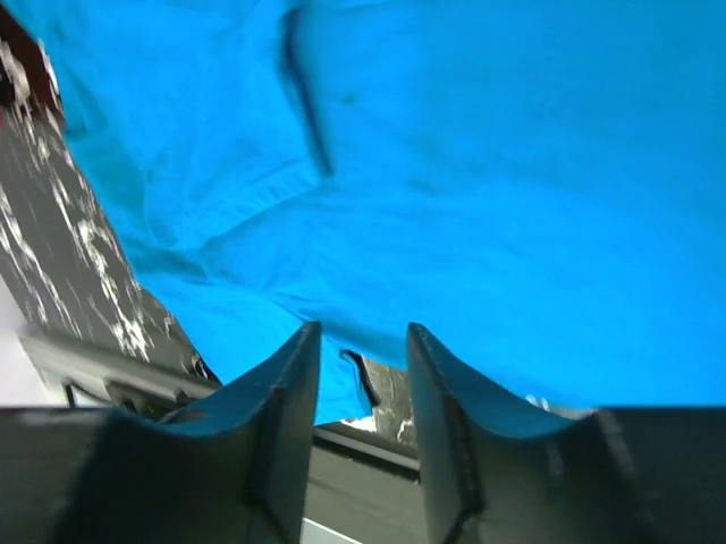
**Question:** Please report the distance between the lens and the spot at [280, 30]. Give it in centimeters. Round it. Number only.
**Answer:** 22

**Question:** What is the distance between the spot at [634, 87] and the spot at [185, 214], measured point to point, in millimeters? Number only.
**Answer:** 285

